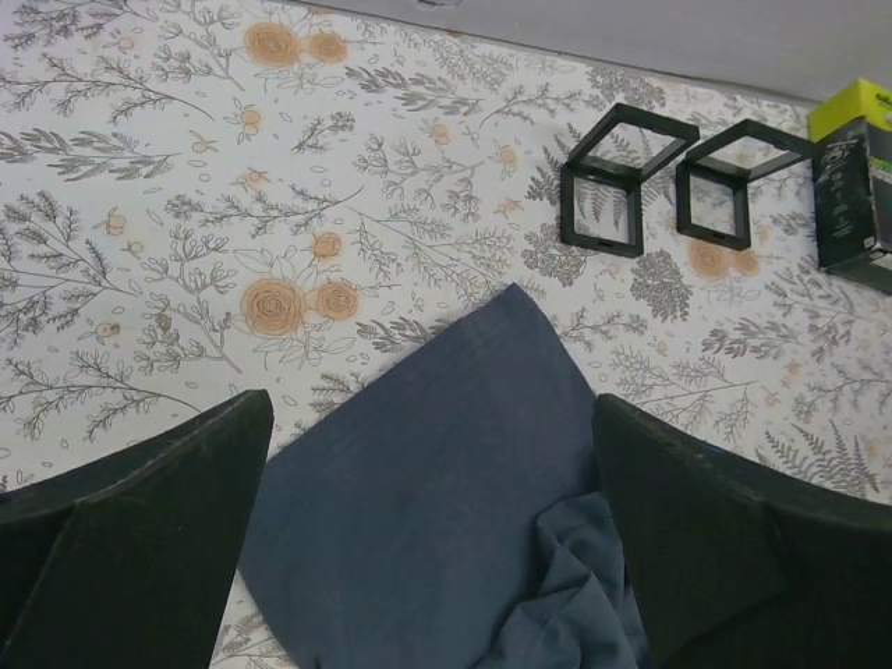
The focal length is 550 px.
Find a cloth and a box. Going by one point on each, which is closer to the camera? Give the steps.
Cloth: at (432, 530), depth ≈ 33.3 cm
Box: at (853, 124), depth ≈ 47.4 cm
Depths: 33.3 < 47.4
Answer: cloth
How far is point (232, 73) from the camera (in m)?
0.381
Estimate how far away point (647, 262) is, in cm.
44.4
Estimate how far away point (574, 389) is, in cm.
39.2
